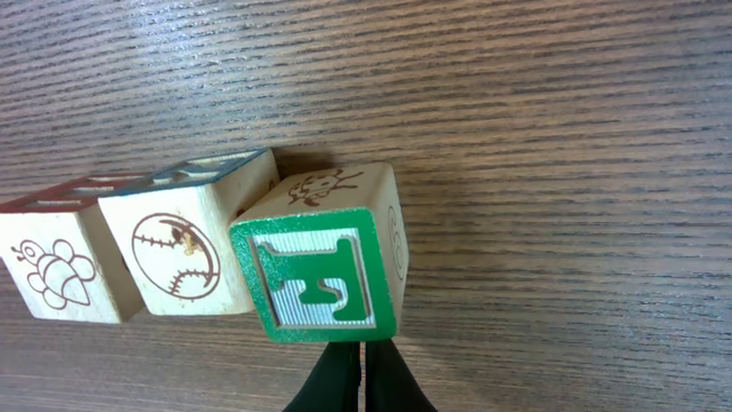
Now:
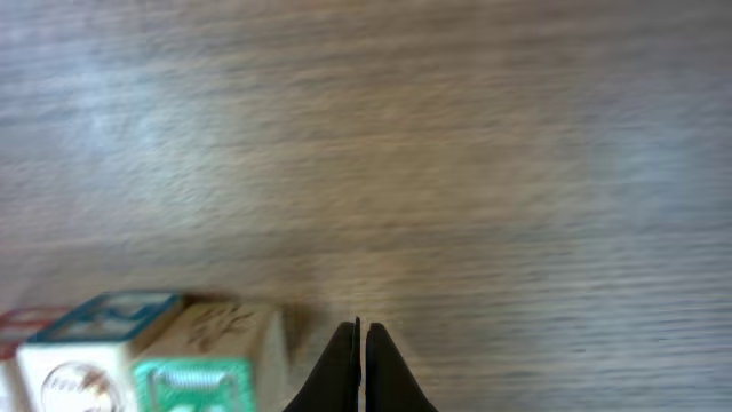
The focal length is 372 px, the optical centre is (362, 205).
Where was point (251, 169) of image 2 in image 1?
out of view
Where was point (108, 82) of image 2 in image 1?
out of view
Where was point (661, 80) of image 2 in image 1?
out of view
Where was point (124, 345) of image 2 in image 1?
[209, 187]
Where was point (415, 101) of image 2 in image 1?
out of view
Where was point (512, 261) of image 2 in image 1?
out of view
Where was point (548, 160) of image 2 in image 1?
out of view
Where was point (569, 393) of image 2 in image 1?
out of view
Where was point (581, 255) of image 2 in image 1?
out of view
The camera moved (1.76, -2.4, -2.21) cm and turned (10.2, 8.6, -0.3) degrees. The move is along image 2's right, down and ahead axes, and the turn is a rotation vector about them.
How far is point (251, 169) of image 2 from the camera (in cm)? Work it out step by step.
In image 1: out of view, so can't triangulate
Estimated depth ≈ 10.9 cm
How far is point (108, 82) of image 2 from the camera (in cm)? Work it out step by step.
In image 1: out of view, so can't triangulate
Estimated depth ≈ 10.6 cm
